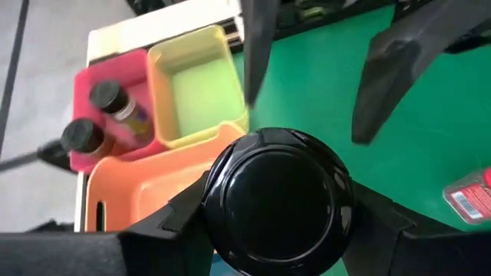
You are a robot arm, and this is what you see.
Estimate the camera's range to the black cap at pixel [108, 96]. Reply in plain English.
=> It's roughly 321 millimetres from the lens.
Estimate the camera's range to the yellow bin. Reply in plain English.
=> It's roughly 430 millimetres from the lens.
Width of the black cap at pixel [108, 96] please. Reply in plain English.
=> Close to 48 millimetres.
